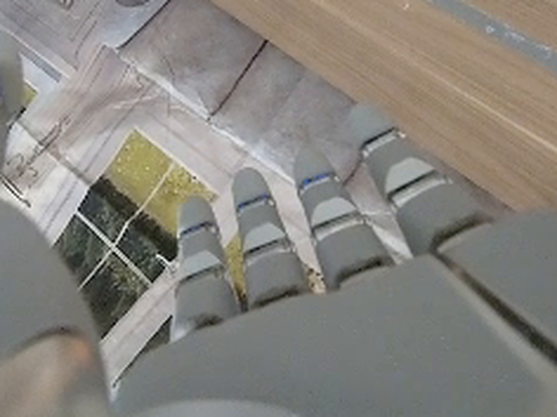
Q1. Relative to pixel x=395, y=107, how far back does pixel x=36, y=15 sit?
[A] 31.8 cm [B] 20.9 cm [C] 48.2 cm [D] 13.8 cm
A1. [B] 20.9 cm

Q2. Relative to pixel x=400, y=382, how far back does pixel x=352, y=55 sit?
[A] 74.0 cm [B] 43.6 cm
A2. [B] 43.6 cm

Q3. Relative to pixel x=390, y=15, how far back does pixel x=204, y=151 sit?
[A] 24.0 cm [B] 44.2 cm [C] 149.7 cm [D] 81.4 cm
A3. [A] 24.0 cm

Q4. Is pixel x=223, y=161 in excess of 44 cm from the lens?
[A] Yes [B] No
A4. [A] Yes

Q5. Compute the norm of the vector from pixel x=395, y=107 to pixel x=36, y=15.
[A] 193.4 cm [B] 55.9 cm [C] 104.0 cm
A5. [B] 55.9 cm

